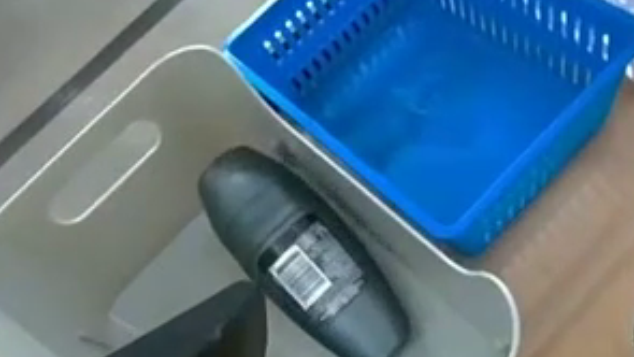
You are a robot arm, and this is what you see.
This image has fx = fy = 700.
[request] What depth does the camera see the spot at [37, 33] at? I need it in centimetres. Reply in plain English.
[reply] The camera is separated from the spot at [37, 33] by 202.0 cm.
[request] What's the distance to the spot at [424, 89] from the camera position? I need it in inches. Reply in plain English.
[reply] The spot at [424, 89] lies at roughly 13.4 in from the camera.
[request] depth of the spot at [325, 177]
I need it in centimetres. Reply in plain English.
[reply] The spot at [325, 177] is at a depth of 29.6 cm.
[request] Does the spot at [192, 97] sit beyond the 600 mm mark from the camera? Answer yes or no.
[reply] No.
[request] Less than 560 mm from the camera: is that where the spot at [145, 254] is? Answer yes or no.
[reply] Yes.
